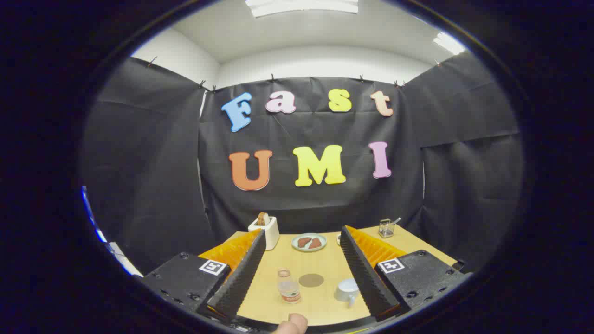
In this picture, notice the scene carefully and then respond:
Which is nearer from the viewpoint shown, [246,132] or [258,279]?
[258,279]

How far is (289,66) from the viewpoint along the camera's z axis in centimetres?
107.4

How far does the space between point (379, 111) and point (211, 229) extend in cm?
171.8

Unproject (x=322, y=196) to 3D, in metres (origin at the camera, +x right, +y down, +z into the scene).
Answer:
(0.138, 0.178, 0.985)

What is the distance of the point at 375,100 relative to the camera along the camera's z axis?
102.9cm

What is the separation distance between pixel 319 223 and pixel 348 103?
1.050 meters

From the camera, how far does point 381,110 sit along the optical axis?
1.025 m

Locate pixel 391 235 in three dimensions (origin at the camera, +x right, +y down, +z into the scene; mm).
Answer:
(526, 422, 702)

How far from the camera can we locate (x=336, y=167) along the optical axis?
1009 millimetres

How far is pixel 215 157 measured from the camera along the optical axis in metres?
0.981

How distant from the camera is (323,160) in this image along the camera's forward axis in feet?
3.322

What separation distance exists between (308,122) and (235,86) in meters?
0.766

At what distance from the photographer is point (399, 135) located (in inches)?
39.84

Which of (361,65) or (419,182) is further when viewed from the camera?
(361,65)

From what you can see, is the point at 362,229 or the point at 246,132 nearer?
the point at 362,229

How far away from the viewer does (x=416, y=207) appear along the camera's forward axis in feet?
3.170

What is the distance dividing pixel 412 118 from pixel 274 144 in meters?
1.224
